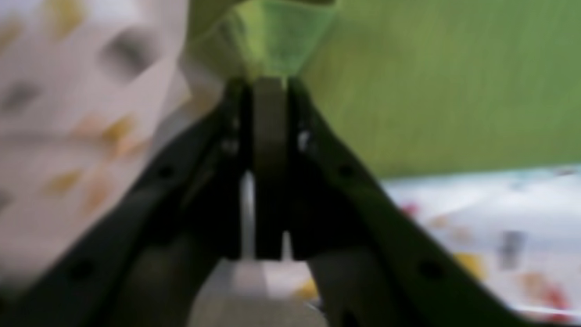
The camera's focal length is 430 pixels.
The surface at column 378, row 164 is at a depth of 14.7 centimetres.
Measured from the camera, the closer of the surface at column 6, row 88 and the surface at column 396, row 228 is the surface at column 396, row 228.
Between the surface at column 122, row 27 and the surface at column 407, row 260, the greater distance from the camera belongs to the surface at column 122, row 27.
The surface at column 418, row 48 sits deeper in the scene than the surface at column 340, row 268, by 5.8 centimetres.
The distance separating the surface at column 378, row 164 and the surface at column 396, row 228 is roughly 7.6 centimetres.
